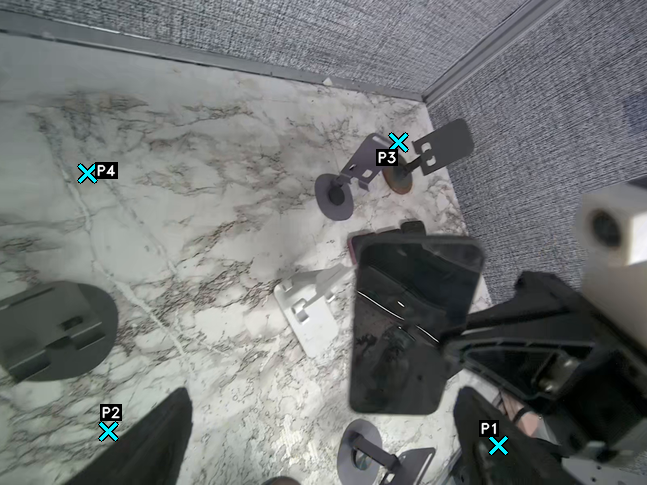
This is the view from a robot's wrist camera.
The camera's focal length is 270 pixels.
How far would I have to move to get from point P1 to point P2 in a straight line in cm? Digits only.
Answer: 33.0
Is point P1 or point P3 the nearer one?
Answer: point P1
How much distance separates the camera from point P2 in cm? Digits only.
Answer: 25.1
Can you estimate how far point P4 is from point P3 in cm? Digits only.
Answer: 56.7
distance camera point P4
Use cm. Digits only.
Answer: 29.1
